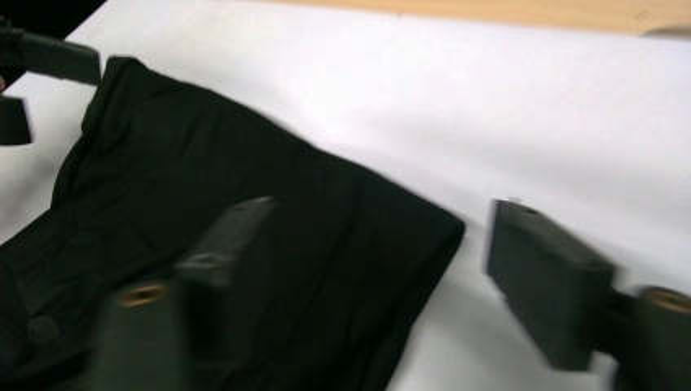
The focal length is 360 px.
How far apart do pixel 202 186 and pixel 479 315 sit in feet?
0.500

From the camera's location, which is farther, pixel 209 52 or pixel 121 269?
pixel 209 52

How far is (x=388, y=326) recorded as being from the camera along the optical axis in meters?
0.127

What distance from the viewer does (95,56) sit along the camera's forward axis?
0.226 m

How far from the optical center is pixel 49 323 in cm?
18.2

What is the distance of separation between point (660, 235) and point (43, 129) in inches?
17.00

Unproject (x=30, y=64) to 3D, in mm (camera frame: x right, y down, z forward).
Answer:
(-197, -82, 221)

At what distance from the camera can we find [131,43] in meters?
0.350

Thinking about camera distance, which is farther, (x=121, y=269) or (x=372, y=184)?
(x=121, y=269)

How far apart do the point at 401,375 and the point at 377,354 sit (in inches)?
0.41

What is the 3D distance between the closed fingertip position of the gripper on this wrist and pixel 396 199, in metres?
0.038

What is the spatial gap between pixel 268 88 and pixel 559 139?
17.3 centimetres

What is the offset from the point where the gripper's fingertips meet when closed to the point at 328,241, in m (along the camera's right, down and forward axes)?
(-0.016, 0.013, 0.039)

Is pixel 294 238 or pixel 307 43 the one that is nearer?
pixel 294 238

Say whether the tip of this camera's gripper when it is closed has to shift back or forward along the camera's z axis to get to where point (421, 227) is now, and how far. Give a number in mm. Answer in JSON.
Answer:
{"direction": "forward", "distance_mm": 25}

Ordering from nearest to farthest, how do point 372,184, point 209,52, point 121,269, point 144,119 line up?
point 372,184 < point 121,269 < point 144,119 < point 209,52

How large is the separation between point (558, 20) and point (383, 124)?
0.443ft

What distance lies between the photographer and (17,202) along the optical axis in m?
0.264

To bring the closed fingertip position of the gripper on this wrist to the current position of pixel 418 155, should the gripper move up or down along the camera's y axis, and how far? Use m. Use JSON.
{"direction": "up", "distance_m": 0.025}

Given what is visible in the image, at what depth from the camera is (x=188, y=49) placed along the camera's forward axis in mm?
304

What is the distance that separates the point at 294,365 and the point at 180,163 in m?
0.138

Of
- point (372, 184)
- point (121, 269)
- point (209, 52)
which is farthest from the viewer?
point (209, 52)

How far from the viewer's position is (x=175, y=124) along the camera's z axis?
0.217 meters

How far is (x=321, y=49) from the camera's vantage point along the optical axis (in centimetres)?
23.9

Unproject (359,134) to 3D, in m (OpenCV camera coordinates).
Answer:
(0.008, -0.032, 0.188)

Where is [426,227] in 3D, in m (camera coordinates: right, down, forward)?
(0.031, 0.012, 0.136)

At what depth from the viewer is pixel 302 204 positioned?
167 mm
